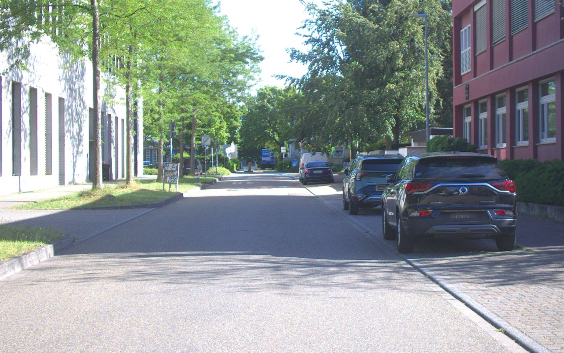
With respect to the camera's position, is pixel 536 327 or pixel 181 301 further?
pixel 181 301

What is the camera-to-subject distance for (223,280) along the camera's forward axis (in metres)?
12.6

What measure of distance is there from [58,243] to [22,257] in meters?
2.29

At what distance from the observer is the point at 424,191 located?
1556 centimetres

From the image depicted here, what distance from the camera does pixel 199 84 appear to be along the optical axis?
2460 inches

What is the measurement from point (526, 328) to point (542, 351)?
111 cm

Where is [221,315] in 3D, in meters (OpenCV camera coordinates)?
(-0.59, 1.35, 9.88)

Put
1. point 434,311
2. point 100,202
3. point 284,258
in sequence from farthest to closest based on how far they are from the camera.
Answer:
point 100,202 → point 284,258 → point 434,311

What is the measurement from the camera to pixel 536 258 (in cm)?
1488

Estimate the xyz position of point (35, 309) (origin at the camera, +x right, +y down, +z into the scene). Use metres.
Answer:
(-2.54, 1.36, 10.36)

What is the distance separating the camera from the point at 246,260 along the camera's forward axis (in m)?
15.1

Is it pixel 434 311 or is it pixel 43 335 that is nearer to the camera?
pixel 43 335

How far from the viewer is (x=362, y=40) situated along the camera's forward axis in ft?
187

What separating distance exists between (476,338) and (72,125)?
4371 centimetres

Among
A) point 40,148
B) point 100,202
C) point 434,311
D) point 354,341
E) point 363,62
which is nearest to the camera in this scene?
point 354,341

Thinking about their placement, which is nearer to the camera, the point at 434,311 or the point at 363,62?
the point at 434,311

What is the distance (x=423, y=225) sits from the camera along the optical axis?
15.5 metres

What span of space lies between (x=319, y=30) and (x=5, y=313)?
49605mm

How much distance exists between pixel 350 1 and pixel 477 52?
17322 millimetres

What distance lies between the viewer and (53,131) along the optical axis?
45.8 meters

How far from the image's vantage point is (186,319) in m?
9.49

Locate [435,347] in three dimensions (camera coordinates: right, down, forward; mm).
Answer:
(1244, 1378, 8192)

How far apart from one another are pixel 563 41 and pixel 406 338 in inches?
865
